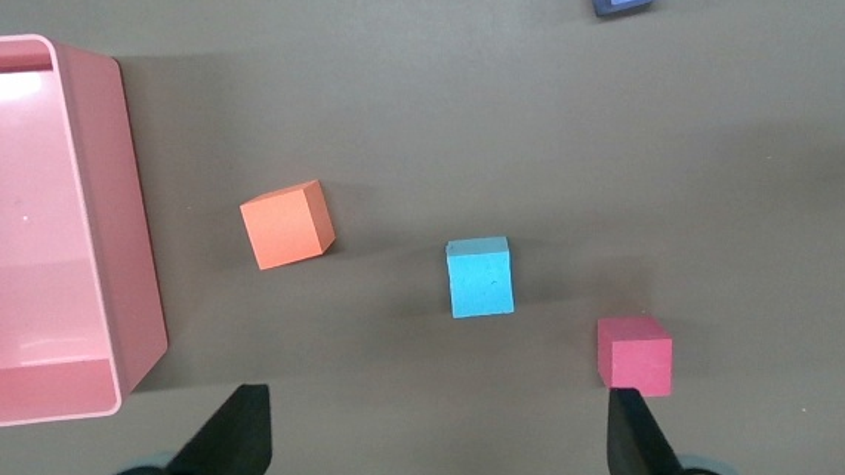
(1) If the orange block at (287, 221) were dragged vertically to the bottom of the photo, would the bottom-left quarter contain it?
Solution: yes
(2) From the camera's view, does putting your hand on the right side of the red block at (632, 344) and pushing move the red block at (632, 344) toward the blue block at (478, 262)?
Solution: yes
(3) Turn this picture upside down. Is the blue block at (478, 262) then on the right or left of the orange block at (287, 221)?
Solution: left
